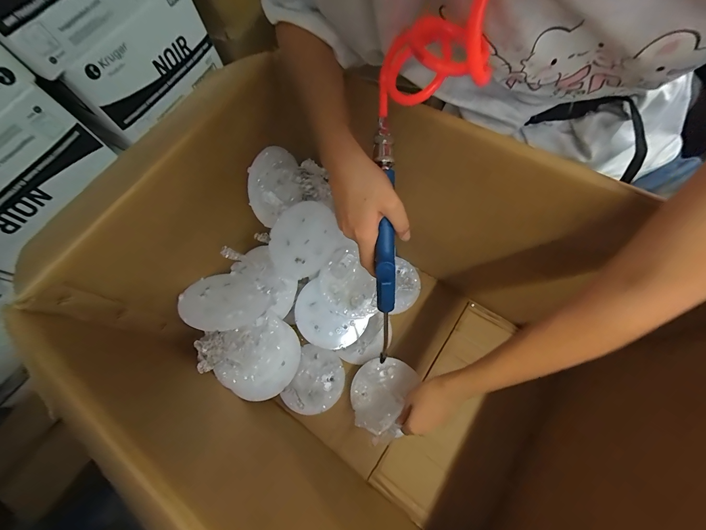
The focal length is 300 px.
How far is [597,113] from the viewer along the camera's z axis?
1.189 ft

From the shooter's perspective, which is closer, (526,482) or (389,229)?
(389,229)

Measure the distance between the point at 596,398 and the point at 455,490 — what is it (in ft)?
0.952

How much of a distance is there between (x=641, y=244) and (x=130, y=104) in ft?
3.589

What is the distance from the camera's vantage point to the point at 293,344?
50.7cm

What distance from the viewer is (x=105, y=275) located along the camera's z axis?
0.362 metres

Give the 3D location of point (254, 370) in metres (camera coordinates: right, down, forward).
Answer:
(-0.157, 0.168, 0.483)

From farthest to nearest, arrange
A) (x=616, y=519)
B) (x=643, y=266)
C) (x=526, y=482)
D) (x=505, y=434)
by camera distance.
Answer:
(x=505, y=434), (x=526, y=482), (x=616, y=519), (x=643, y=266)

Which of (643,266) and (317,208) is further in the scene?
(317,208)

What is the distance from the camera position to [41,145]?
72.5 centimetres

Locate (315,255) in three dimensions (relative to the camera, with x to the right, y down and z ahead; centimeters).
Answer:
(-6.5, -1.6, 53.1)

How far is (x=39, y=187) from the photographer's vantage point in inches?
29.01

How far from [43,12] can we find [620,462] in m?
1.315

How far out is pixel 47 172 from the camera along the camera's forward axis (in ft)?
2.416

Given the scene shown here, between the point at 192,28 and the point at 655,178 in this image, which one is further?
the point at 192,28

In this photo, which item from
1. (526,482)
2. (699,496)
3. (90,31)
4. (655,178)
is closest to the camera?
(699,496)

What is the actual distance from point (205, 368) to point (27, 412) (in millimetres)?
1052

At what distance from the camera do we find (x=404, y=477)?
0.530 metres

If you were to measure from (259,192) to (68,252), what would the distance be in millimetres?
242

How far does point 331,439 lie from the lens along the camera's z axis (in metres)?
0.570

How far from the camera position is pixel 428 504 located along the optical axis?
50.4 cm

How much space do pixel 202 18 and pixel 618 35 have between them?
972 millimetres

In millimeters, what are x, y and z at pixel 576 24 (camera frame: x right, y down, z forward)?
(170, -183, 232)
